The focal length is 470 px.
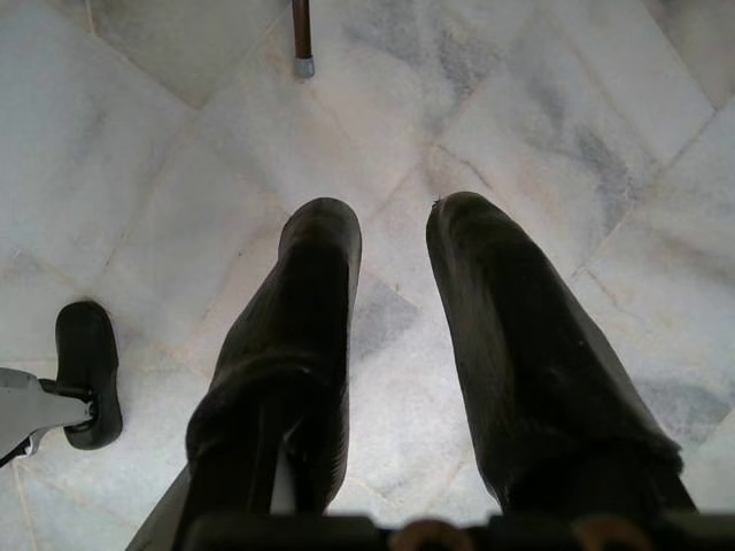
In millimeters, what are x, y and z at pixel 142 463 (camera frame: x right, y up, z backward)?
(-300, -269, -626)

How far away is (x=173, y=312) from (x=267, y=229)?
6.71 inches

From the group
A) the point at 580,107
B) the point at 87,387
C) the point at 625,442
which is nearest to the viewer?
the point at 625,442

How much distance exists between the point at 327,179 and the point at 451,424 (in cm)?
39.4

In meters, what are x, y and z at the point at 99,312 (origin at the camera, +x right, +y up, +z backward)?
(-0.348, -0.061, -0.607)

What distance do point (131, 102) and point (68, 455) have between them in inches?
19.06

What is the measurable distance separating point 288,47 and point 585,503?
2.203 feet

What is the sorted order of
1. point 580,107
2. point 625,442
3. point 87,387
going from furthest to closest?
1. point 580,107
2. point 87,387
3. point 625,442

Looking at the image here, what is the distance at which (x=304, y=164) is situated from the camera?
0.638 metres

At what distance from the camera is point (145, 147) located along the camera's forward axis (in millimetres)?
620

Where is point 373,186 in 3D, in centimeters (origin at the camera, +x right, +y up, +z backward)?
(1.6, 11.4, -64.8)

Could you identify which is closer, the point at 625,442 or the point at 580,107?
the point at 625,442

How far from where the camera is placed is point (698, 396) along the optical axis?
705 millimetres

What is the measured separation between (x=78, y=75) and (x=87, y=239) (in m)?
0.220

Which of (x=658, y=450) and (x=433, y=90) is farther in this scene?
(x=433, y=90)

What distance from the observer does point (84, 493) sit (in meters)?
0.619

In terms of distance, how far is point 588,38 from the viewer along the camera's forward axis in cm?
67.9

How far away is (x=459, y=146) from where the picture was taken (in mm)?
658

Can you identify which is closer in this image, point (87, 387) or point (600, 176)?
point (87, 387)

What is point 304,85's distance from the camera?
63.8cm

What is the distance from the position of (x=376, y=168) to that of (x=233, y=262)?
9.34 inches

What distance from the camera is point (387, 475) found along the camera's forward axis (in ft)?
2.161

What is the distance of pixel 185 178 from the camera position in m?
0.624
